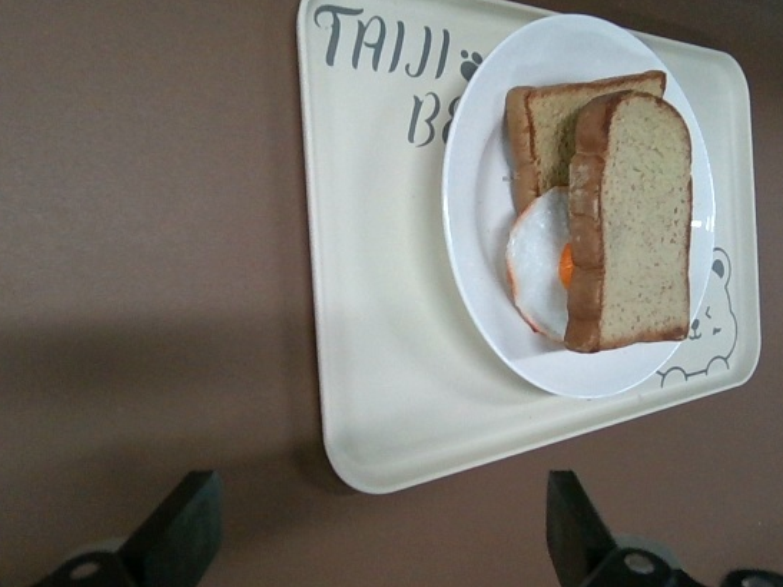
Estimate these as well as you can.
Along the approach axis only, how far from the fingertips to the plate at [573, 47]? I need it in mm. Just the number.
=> 174
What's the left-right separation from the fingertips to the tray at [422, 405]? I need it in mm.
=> 12 right
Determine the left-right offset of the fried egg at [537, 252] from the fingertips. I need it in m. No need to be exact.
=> 0.08 right
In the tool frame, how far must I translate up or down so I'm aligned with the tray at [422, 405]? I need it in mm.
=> 22 down
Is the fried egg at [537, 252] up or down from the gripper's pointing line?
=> up
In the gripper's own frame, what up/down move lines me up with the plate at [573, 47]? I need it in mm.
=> 179 up
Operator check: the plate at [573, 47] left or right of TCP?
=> right
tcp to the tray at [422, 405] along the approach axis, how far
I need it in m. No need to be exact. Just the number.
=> 0.14
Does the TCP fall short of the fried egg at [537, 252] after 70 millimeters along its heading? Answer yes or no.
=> yes
